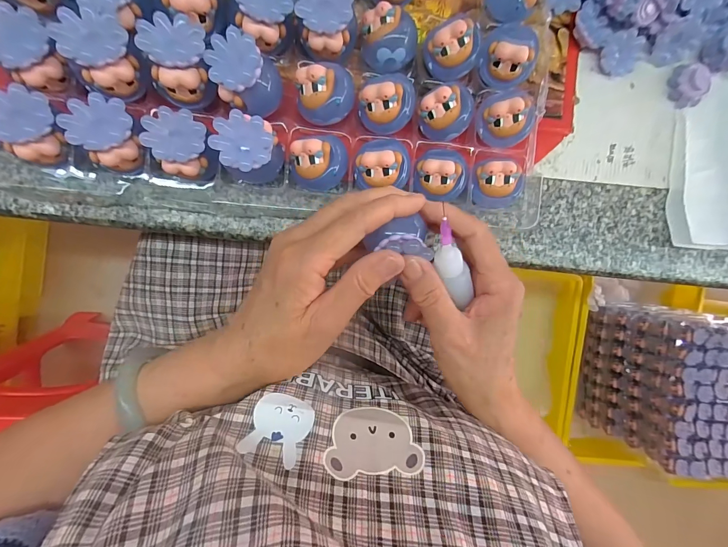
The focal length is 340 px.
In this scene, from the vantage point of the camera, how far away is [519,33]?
0.819 ft

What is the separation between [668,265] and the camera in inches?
12.86

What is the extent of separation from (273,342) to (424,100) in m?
0.196

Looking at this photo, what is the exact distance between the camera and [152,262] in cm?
33.2

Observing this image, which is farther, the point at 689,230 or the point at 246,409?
the point at 689,230

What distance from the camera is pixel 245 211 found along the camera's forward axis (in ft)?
0.885

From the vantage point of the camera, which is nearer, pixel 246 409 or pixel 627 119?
pixel 246 409

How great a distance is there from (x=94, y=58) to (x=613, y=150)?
0.401 m

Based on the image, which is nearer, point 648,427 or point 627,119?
point 627,119

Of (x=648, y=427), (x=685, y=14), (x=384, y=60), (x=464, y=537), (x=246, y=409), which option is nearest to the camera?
(x=464, y=537)

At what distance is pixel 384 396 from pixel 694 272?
0.342 metres

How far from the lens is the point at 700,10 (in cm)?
28.2

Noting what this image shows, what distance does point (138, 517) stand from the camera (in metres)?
0.132

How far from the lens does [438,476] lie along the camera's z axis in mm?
175

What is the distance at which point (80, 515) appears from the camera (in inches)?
5.32

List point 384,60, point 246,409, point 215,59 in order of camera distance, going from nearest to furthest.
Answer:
point 246,409 < point 215,59 < point 384,60

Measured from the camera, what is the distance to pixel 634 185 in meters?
0.317

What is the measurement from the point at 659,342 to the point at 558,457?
92.8cm

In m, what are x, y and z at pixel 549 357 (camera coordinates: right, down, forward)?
(0.600, 0.273, 1.101)

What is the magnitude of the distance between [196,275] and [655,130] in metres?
0.455

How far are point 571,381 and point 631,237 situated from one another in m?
0.910

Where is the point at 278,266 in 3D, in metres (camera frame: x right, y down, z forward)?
(-0.046, -0.004, 0.182)

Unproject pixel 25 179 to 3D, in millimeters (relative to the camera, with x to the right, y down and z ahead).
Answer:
(-246, -68, 248)
